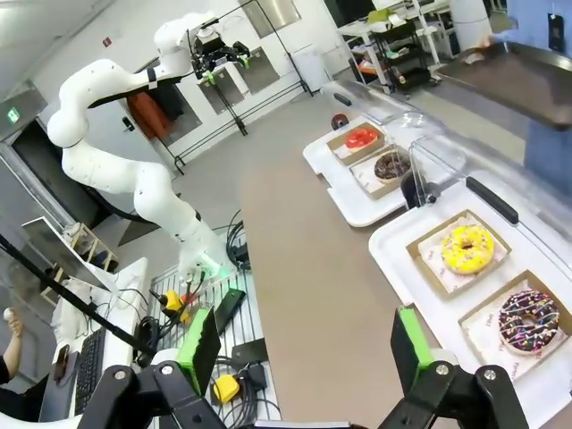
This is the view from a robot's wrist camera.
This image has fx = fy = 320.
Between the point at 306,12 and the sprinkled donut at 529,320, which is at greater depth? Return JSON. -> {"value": "point at 306,12"}
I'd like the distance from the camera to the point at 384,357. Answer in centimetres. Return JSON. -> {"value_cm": 45.7}
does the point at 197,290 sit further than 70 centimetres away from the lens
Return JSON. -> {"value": true}
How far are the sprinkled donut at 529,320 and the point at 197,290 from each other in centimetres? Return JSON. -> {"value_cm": 90.8}
